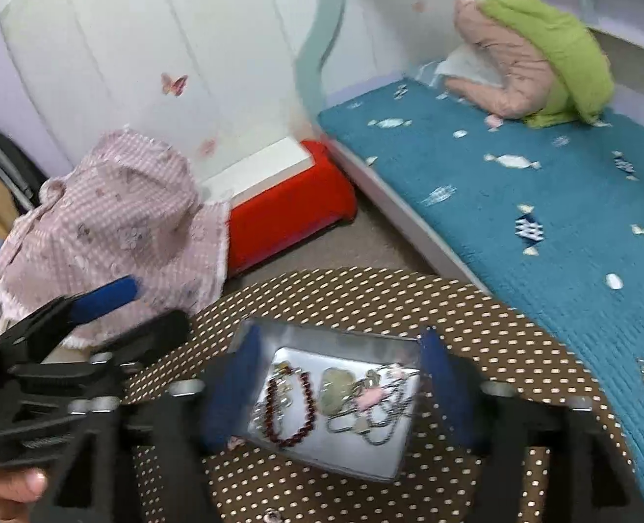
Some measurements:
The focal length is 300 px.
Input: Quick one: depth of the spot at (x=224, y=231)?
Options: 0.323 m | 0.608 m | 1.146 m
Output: 1.146 m
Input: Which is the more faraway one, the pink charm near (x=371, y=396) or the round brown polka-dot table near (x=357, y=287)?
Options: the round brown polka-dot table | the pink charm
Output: the round brown polka-dot table
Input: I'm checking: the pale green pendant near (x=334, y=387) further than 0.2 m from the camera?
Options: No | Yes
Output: Yes
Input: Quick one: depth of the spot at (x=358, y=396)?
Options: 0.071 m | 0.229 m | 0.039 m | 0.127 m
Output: 0.229 m
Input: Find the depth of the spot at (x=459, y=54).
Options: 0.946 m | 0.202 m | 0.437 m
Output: 0.946 m
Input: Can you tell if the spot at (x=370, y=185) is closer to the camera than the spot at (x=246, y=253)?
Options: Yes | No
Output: Yes
